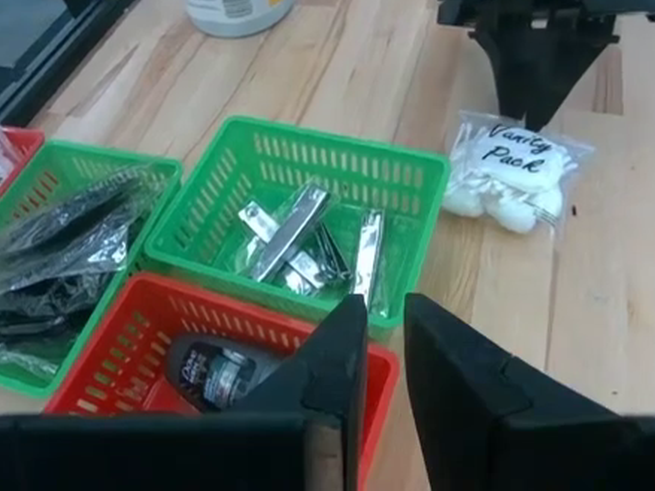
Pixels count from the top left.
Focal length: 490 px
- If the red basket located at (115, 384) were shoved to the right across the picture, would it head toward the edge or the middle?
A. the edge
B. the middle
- B. the middle
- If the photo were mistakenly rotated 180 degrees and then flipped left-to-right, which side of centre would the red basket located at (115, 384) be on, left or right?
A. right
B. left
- B. left
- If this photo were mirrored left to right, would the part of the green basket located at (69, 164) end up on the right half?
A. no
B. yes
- B. yes
